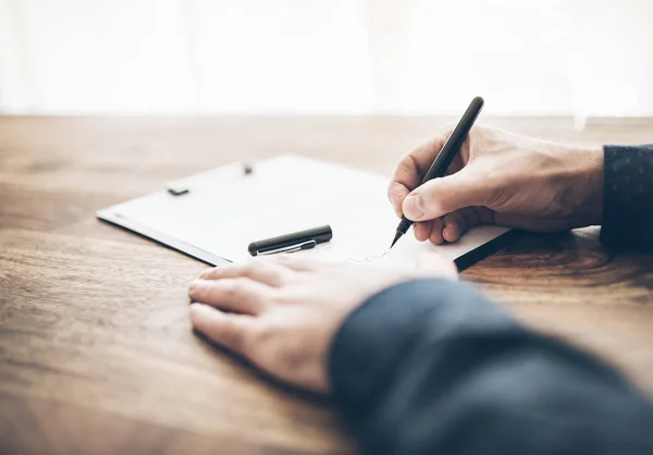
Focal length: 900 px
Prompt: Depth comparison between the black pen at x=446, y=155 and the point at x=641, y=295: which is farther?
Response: The black pen at x=446, y=155

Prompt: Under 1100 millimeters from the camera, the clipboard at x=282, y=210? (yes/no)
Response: Yes

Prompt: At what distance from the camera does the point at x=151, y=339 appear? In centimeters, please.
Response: About 49.7 centimeters

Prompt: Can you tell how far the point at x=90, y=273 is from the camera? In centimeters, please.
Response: About 56.4 centimeters

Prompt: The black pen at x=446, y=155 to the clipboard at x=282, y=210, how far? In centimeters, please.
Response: About 12.3 centimeters

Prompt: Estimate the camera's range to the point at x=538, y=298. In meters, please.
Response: About 0.525 meters

